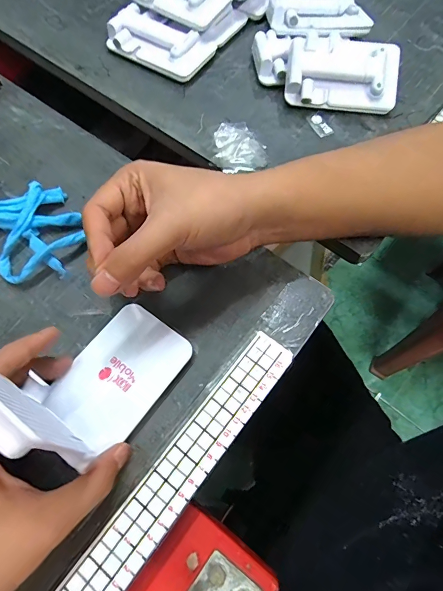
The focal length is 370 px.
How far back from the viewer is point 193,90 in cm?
39.4

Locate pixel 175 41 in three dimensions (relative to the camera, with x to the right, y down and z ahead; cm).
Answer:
(-4.8, -26.4, 38.8)

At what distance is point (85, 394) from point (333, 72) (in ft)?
1.21

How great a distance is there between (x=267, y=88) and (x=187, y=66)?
0.09 m

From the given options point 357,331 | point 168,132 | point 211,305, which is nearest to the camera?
point 211,305

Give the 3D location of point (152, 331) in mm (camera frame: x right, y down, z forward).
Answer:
(-52, 28, 273)

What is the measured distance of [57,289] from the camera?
0.964 feet

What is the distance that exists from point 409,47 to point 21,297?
487 mm

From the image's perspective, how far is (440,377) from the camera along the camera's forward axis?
1.13 m

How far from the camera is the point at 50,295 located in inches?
11.49

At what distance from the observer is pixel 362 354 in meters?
1.16

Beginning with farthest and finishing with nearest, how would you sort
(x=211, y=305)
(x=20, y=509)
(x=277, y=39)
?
1. (x=277, y=39)
2. (x=211, y=305)
3. (x=20, y=509)

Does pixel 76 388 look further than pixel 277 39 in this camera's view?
No

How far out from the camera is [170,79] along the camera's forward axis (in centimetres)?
39.3

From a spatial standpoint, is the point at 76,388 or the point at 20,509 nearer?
the point at 20,509

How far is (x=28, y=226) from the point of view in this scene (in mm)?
305

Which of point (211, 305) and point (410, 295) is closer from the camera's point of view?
point (211, 305)

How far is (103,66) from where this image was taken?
403 mm

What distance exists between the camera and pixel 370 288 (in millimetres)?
1258

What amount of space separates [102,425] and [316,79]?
14.51 inches

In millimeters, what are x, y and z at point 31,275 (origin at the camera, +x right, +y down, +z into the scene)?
(-155, -16, 296)

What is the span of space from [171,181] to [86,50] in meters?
0.29

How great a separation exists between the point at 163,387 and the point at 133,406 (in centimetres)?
2.4
